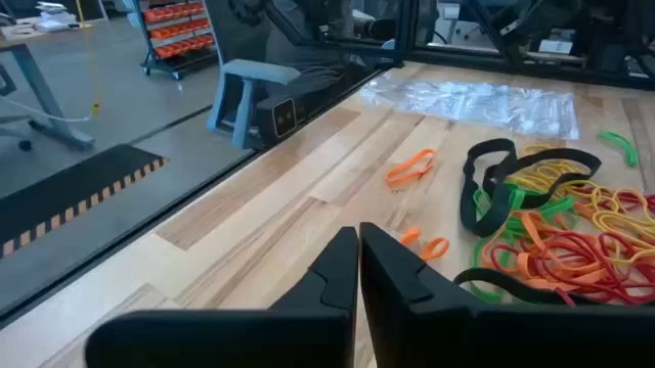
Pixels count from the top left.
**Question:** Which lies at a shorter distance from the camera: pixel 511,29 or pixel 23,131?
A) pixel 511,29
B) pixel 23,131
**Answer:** A

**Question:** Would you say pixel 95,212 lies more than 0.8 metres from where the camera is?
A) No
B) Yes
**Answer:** B

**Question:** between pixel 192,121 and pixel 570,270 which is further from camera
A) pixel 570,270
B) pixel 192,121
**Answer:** B

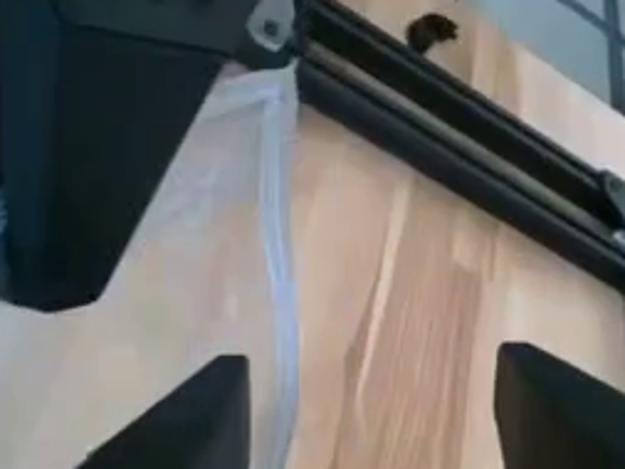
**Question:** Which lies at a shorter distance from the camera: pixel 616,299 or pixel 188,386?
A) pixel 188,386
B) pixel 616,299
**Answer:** A

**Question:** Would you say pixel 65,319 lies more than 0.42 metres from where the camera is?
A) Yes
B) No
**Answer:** B

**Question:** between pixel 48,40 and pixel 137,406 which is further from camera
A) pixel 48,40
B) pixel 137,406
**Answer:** B

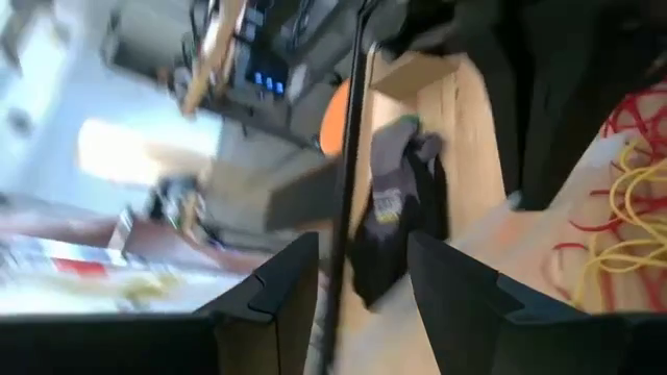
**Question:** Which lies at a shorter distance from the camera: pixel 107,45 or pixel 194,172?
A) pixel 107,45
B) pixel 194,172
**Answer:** A

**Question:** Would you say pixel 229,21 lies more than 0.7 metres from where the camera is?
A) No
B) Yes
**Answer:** B

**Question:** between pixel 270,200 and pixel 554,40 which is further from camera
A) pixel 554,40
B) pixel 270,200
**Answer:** B

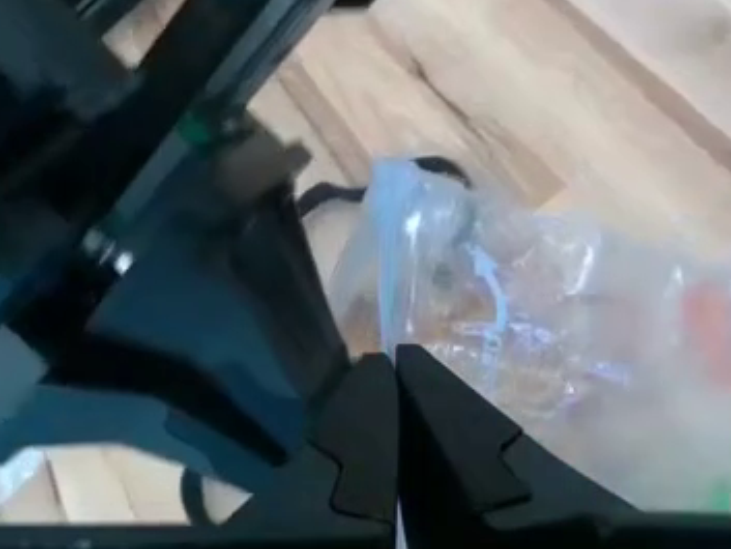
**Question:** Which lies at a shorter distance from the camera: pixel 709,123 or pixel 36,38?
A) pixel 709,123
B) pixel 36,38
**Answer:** B

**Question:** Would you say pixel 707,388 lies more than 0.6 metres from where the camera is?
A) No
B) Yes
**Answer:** A

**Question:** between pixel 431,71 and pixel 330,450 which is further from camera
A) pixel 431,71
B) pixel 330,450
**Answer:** A

